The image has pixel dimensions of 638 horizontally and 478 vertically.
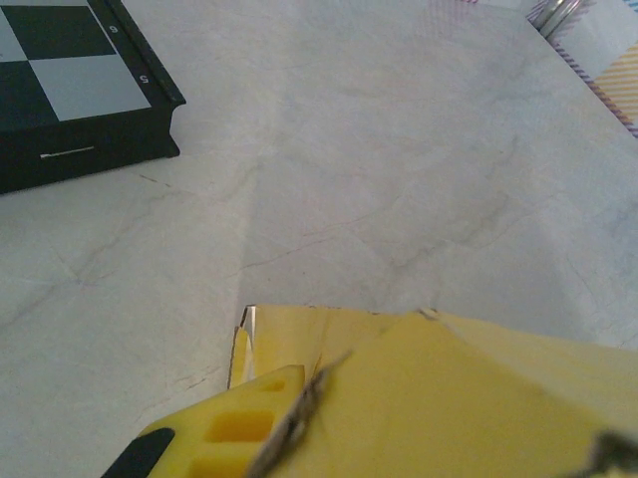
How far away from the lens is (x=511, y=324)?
0.845 ft

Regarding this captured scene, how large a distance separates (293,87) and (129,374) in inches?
9.26

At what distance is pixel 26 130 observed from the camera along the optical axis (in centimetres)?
16.3

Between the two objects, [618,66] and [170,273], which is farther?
[618,66]

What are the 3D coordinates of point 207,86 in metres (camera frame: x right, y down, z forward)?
(-0.074, -0.108, 0.273)

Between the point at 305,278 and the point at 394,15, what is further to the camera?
the point at 394,15

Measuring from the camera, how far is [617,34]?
0.568 metres

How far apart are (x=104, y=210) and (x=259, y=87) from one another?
152 millimetres

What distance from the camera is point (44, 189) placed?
0.635 feet

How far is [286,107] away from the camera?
291 mm

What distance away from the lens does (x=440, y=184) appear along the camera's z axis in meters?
0.307

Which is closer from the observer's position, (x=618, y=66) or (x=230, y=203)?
(x=230, y=203)

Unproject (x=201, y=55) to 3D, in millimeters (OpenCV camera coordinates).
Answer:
(-82, -137, 288)

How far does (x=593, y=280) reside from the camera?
1.030 ft

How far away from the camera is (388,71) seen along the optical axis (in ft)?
1.210

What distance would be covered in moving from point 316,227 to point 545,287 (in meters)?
0.183

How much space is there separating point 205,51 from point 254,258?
0.578ft
